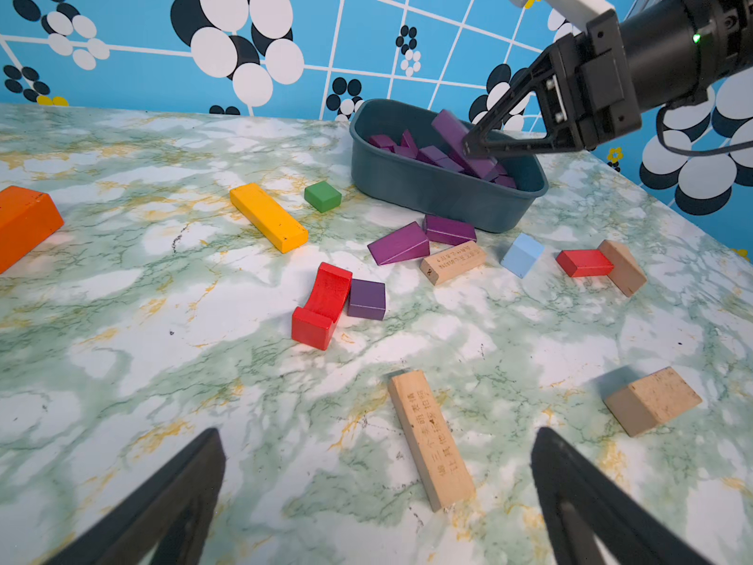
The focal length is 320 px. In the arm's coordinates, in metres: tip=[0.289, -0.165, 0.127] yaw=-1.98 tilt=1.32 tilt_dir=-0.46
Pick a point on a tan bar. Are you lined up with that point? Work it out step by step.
Tan bar: at (429, 439)
Going straight down, the gripper lands at: (326, 532)
Offset right in the image ≈ 0.060 m
Offset up in the image ≈ 0.043 m
Image right, in the arm's axes = (cos(yaw), sin(yaw)) = (cos(-1.98), sin(-1.98)) = (-0.398, -0.917)
Image up, in the arm's axes = (-sin(yaw), cos(yaw)) = (0.917, -0.398)
Move = offset right × image right + offset up × image up = 0.060 × (-0.398, -0.917) + 0.043 × (0.917, -0.398) = (0.016, -0.072) m
Target = tip + move = (0.289, -0.165) + (0.016, -0.072) = (0.305, -0.237) m
Length of the move = √(0.016² + (-0.072)²) = 0.074 m
Lined up (within 0.02 m)? 0.074 ≥ 0.02, so no
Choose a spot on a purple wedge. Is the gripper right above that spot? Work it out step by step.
Purple wedge: at (397, 243)
Going straight down, the gripper lands at: (326, 532)
Offset right in the image ≈ 0.048 m
Offset up in the image ≈ 0.223 m
Image right, in the arm's axes = (cos(yaw), sin(yaw)) = (cos(-1.98), sin(-1.98)) = (-0.398, -0.917)
Image up, in the arm's axes = (-sin(yaw), cos(yaw)) = (0.917, -0.398)
Move = offset right × image right + offset up × image up = 0.048 × (-0.398, -0.917) + 0.223 × (0.917, -0.398) = (0.185, -0.133) m
Target = tip + move = (0.289, -0.165) + (0.185, -0.133) = (0.474, -0.298) m
Length of the move = √(0.185² + (-0.133)²) = 0.228 m
Lined up (within 0.02 m)? 0.228 ≥ 0.02, so no
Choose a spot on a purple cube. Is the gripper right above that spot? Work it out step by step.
Purple cube: at (367, 300)
Going straight down, the gripper lands at: (326, 532)
Offset right in the image ≈ 0.017 m
Offset up in the image ≈ 0.142 m
Image right, in the arm's axes = (cos(yaw), sin(yaw)) = (cos(-1.98), sin(-1.98)) = (-0.398, -0.917)
Image up, in the arm's axes = (-sin(yaw), cos(yaw)) = (0.917, -0.398)
Move = offset right × image right + offset up × image up = 0.017 × (-0.398, -0.917) + 0.142 × (0.917, -0.398) = (0.123, -0.072) m
Target = tip + move = (0.289, -0.165) + (0.123, -0.072) = (0.412, -0.237) m
Length of the move = √(0.123² + (-0.072)²) = 0.143 m
Lined up (within 0.02 m)? 0.143 ≥ 0.02, so no
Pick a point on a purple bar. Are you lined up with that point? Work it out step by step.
Purple bar: at (450, 229)
Going straight down, the gripper lands at: (326, 532)
Offset right in the image ≈ 0.113 m
Offset up in the image ≈ 0.260 m
Image right, in the arm's axes = (cos(yaw), sin(yaw)) = (cos(-1.98), sin(-1.98)) = (-0.398, -0.917)
Image up, in the arm's axes = (-sin(yaw), cos(yaw)) = (0.917, -0.398)
Move = offset right × image right + offset up × image up = 0.113 × (-0.398, -0.917) + 0.260 × (0.917, -0.398) = (0.193, -0.207) m
Target = tip + move = (0.289, -0.165) + (0.193, -0.207) = (0.482, -0.372) m
Length of the move = √(0.193² + (-0.207)²) = 0.283 m
Lined up (within 0.02 m)? 0.283 ≥ 0.02, so no
